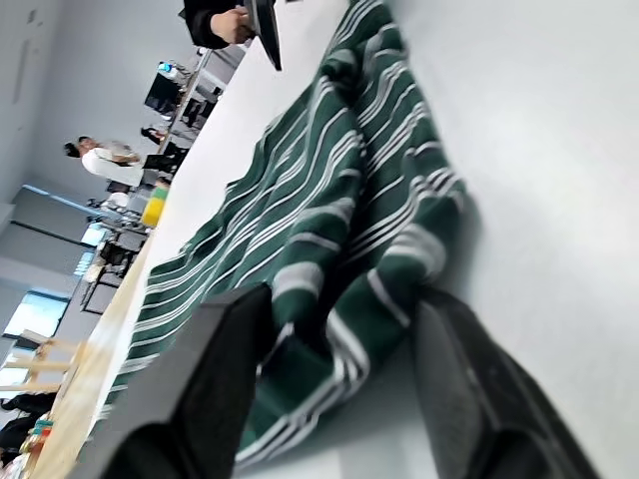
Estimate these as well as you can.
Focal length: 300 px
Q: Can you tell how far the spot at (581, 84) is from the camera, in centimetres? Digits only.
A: 9.5
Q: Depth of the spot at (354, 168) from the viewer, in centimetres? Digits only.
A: 13.7
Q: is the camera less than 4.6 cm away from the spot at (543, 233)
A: no
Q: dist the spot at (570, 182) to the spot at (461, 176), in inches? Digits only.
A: 1.2
